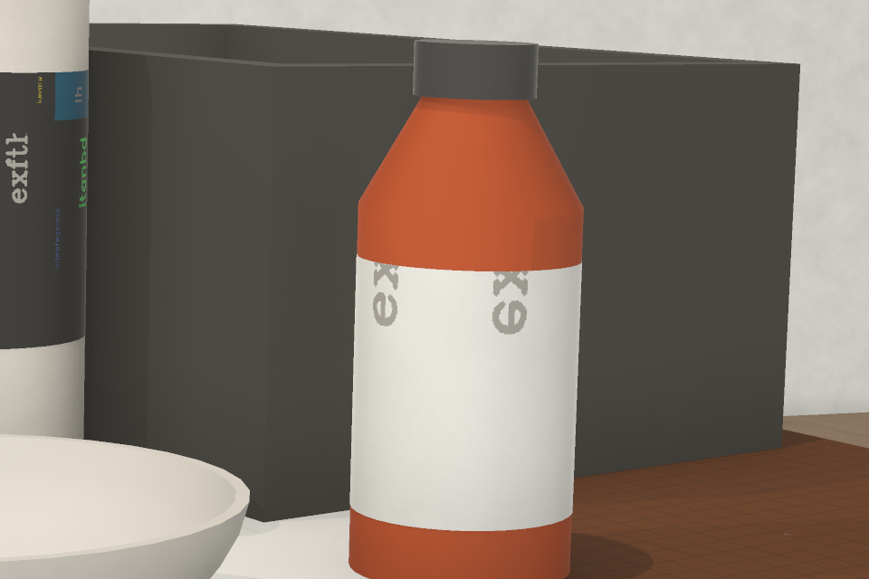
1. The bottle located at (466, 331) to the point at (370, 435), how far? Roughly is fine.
4 cm
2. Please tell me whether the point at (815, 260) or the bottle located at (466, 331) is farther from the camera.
The point at (815, 260)
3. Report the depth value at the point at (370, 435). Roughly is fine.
62 cm
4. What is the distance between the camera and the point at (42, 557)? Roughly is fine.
49 cm
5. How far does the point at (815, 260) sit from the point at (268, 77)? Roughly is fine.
426 cm
